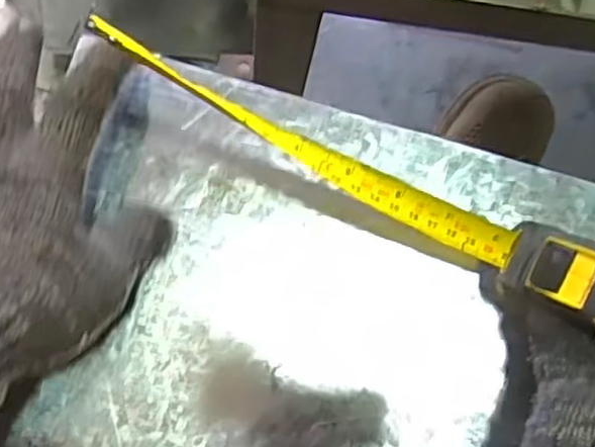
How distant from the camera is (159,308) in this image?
35.6 centimetres

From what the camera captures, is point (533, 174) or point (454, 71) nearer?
point (533, 174)

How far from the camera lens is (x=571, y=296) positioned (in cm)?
28.9

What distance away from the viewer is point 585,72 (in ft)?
2.601

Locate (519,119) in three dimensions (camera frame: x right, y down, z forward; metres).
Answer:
(0.212, -0.098, 0.699)

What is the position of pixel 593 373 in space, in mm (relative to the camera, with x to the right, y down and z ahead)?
(120, 61, 291)

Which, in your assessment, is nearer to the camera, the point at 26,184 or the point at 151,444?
the point at 26,184

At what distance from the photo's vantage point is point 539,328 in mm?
310

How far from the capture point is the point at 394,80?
2.626 ft

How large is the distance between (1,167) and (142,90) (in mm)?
94

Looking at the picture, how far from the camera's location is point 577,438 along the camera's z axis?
275 millimetres

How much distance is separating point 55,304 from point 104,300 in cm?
2.4

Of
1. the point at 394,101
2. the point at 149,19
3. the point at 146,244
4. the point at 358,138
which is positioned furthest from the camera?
the point at 149,19

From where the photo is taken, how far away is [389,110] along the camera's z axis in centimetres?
79.9

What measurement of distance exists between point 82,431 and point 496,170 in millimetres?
243

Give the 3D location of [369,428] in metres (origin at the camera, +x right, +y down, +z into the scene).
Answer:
(0.035, 0.099, 0.344)

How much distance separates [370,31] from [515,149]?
8.31 inches

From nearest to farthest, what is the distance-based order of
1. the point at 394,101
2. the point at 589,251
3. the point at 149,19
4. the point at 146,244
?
the point at 589,251
the point at 146,244
the point at 394,101
the point at 149,19

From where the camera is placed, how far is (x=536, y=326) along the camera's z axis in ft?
1.022

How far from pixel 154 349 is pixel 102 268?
6.4cm

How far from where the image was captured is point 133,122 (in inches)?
14.80

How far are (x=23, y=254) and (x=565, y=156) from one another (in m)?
0.698

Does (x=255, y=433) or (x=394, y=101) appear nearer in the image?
(x=255, y=433)
